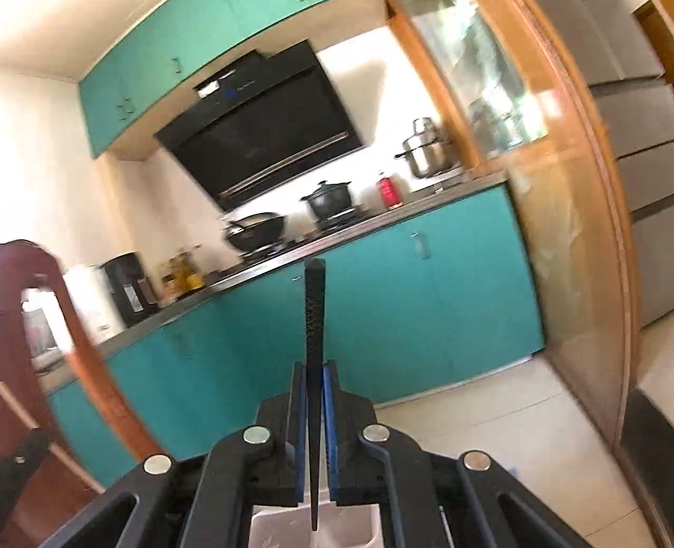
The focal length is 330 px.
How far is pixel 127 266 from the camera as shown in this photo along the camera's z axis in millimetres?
1146

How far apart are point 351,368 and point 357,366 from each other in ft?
0.10

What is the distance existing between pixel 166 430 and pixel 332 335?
2.401 feet

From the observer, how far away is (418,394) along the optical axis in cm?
129.8

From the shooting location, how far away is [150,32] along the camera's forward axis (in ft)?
3.90

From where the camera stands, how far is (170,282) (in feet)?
5.40

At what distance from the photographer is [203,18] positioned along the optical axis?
3.739 feet

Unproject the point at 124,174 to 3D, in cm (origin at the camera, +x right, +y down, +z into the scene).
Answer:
(-128.3, -62.4, 162.1)

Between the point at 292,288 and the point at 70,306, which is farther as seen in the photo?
the point at 292,288

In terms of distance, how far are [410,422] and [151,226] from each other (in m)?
1.75

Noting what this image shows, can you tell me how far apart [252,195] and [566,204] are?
147.1 cm

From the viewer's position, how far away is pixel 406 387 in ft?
4.26

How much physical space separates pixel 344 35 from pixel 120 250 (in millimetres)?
1679

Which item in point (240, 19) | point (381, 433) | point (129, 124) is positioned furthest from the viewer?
point (129, 124)

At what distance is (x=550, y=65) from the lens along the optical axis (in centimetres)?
44.8

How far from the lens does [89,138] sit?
1.38 metres

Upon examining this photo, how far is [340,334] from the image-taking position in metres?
1.29

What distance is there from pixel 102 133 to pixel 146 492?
6.609ft

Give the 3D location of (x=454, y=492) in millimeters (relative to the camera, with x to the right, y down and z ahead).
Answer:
(30, 53, 64)

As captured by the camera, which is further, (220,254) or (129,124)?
(220,254)

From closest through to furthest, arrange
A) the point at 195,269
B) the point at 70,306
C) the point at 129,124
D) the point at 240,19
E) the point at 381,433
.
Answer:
the point at 381,433
the point at 70,306
the point at 240,19
the point at 129,124
the point at 195,269

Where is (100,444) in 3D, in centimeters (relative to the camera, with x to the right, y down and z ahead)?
(-61.2, 44.1, 59.4)
